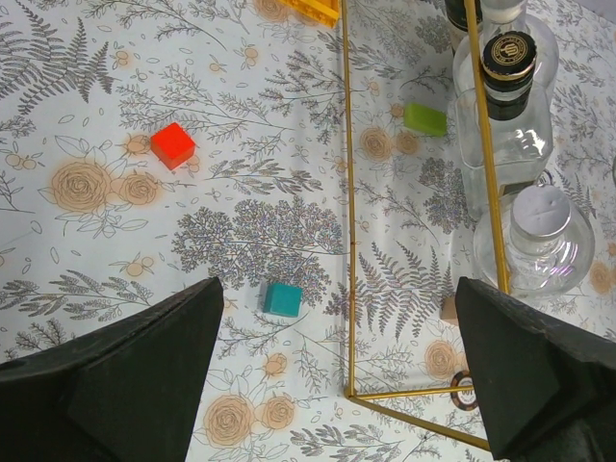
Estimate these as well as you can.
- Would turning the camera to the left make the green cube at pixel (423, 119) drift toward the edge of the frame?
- Yes
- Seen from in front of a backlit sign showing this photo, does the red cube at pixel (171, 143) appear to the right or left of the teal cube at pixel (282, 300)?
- Left
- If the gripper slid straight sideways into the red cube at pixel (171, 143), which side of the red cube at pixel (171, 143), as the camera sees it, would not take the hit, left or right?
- Left
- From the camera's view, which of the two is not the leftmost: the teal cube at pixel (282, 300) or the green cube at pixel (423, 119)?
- The green cube
